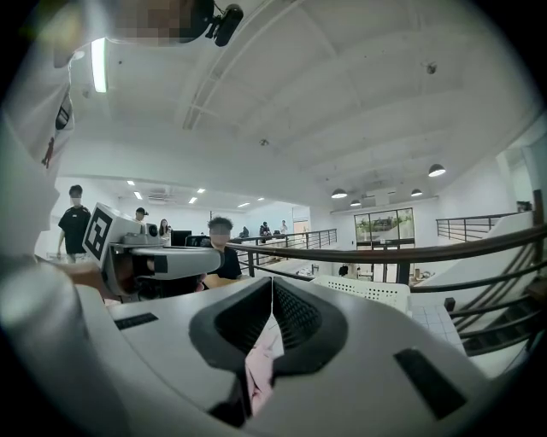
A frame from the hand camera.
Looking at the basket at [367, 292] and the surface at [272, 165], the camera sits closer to the basket at [367, 292].
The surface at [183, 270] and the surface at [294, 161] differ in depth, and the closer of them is the surface at [183, 270].
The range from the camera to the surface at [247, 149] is three hundred fourteen centimetres.
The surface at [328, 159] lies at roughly three hundred ninety-eight centimetres from the camera.
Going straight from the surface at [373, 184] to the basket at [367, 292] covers six hundred seventy-two centimetres.
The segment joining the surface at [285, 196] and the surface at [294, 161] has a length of one hundred thirty-two centimetres.
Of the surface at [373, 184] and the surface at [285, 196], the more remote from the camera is the surface at [373, 184].
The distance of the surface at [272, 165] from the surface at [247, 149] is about ninety centimetres.
